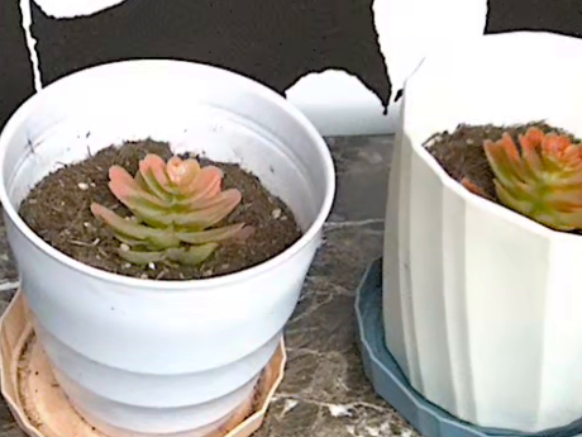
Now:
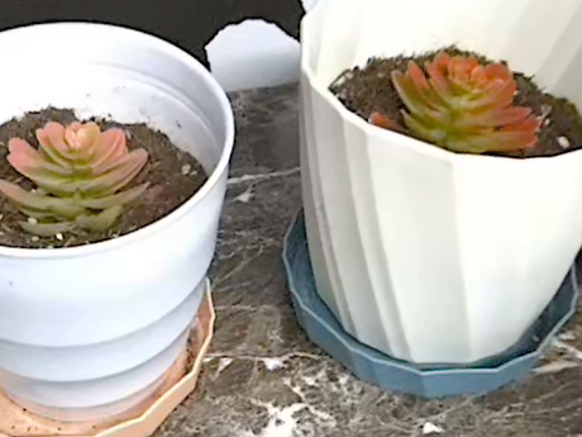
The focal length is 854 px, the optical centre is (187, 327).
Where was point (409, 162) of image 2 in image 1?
[505, 234]
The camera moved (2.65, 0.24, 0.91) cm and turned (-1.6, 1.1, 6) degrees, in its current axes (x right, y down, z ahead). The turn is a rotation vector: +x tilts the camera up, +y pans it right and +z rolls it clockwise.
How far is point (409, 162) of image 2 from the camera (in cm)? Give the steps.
Match in image 1: (505, 234)
Lens distortion: small, but non-square pixels can throw off triangulation
Depth by eye ≈ 29.3 cm
